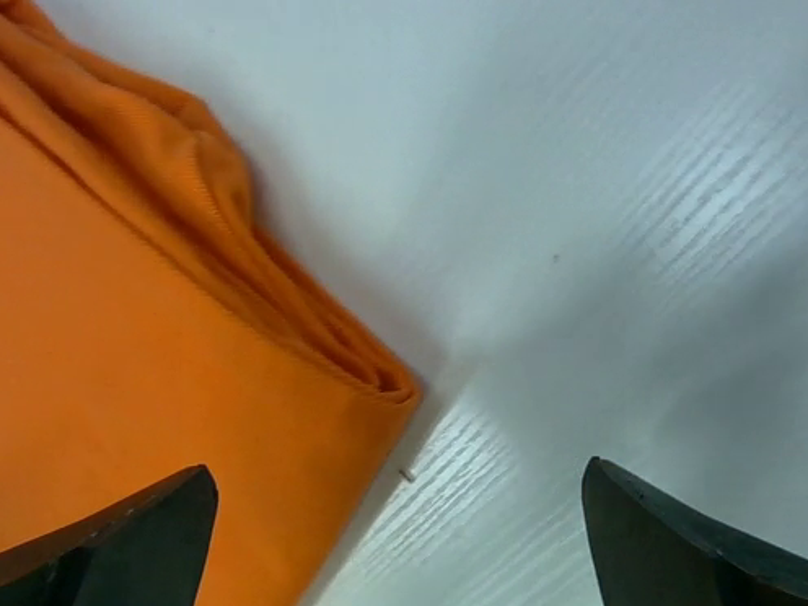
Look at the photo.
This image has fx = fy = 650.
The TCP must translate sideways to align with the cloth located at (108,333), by 12 centimeters to the left.
